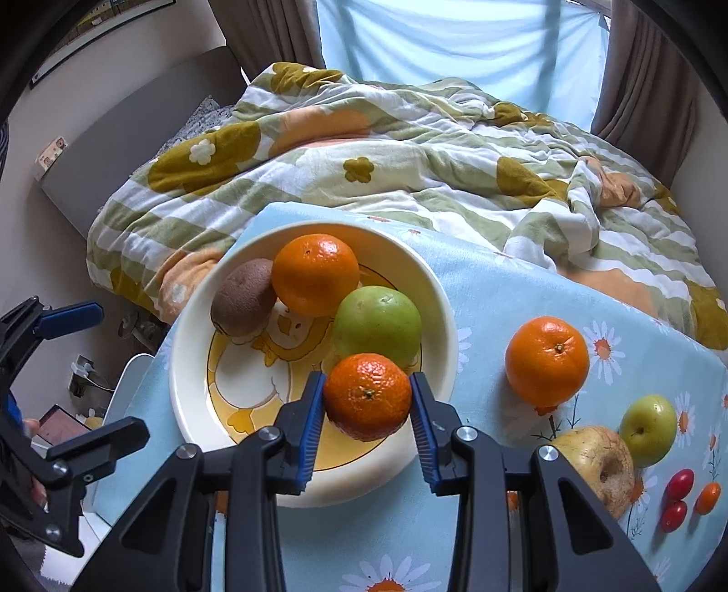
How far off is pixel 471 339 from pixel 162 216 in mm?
743

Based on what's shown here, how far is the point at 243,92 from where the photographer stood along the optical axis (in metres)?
0.98

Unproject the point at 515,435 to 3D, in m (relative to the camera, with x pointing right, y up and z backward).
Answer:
(0.100, -0.082, -0.153)

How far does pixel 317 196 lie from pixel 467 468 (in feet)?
1.88

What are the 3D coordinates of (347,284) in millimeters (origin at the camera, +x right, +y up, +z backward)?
(-11, 17, -178)

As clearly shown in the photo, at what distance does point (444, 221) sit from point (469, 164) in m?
0.19

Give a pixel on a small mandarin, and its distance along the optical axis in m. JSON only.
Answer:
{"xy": [367, 395], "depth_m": 0.096}

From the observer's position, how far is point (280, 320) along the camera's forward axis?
0.678 feet

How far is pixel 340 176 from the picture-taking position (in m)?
0.54

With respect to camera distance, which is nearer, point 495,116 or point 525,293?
point 525,293

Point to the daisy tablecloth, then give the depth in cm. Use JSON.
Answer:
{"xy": [501, 291], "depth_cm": 20.4}

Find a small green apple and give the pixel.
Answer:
[647,430]

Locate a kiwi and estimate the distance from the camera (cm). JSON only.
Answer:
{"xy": [244, 295], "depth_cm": 17.8}

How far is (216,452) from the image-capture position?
6.9 centimetres

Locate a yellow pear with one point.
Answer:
(595, 465)

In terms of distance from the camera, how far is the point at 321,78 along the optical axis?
0.62m

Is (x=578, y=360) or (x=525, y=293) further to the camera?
(x=525, y=293)

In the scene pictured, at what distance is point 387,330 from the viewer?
14.7cm

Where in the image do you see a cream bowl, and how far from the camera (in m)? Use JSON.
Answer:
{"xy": [192, 364], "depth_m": 0.181}

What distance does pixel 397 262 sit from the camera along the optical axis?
19.4 cm

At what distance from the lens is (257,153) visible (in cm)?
59.7

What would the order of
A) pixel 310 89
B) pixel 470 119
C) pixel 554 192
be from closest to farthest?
pixel 554 192
pixel 310 89
pixel 470 119

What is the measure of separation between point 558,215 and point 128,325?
1340mm
